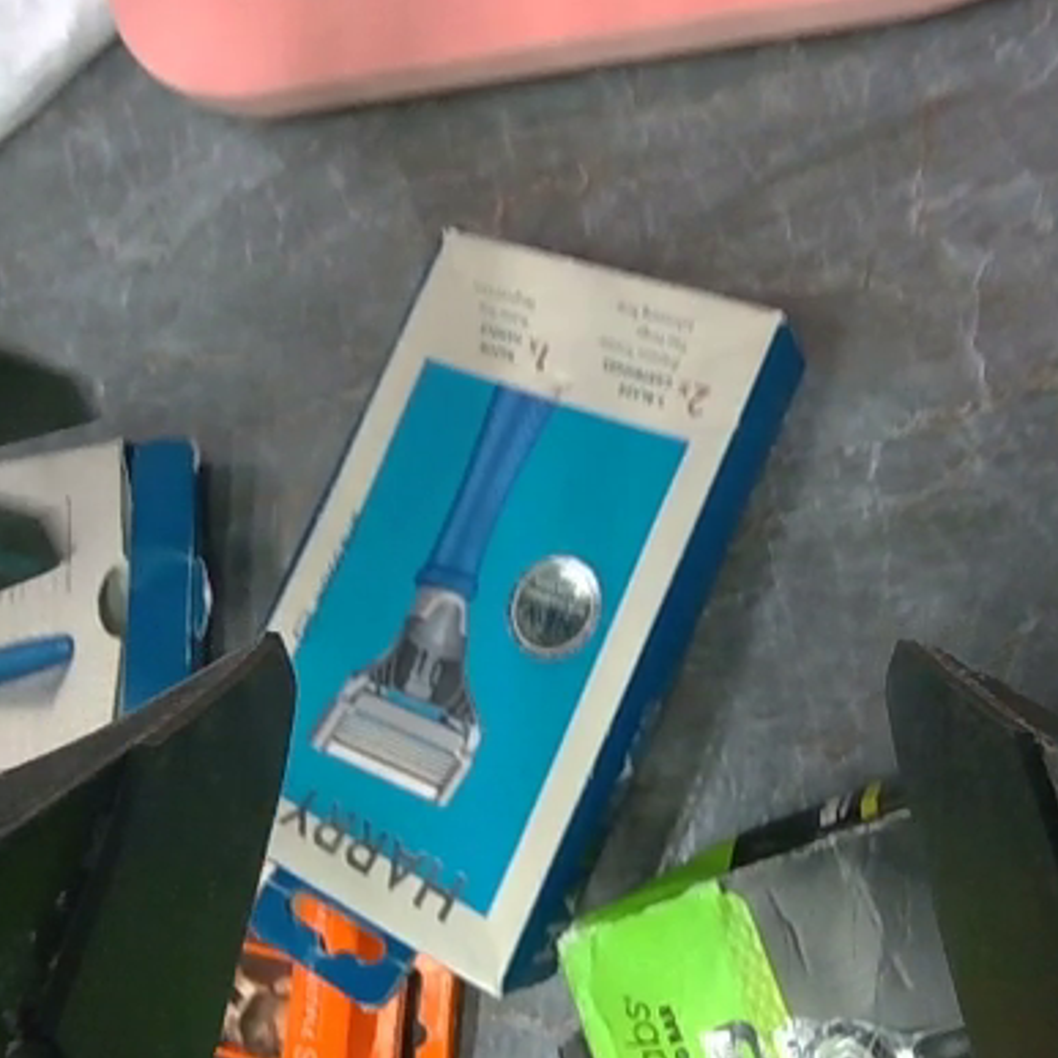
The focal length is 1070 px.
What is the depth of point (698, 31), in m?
0.319
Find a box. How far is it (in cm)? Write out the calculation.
Pixel: (507, 564)
Opposite edges: (358, 917), (628, 277)
Apparent span = √((628 - 358)² + (917 - 277)²) = 695 px
Actual span ≈ 18.8 cm
Distance = focal length · actual span / apparent span = 1070 · 18.8 / 695 = 28.9 cm
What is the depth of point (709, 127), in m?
0.336
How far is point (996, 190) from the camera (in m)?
0.298
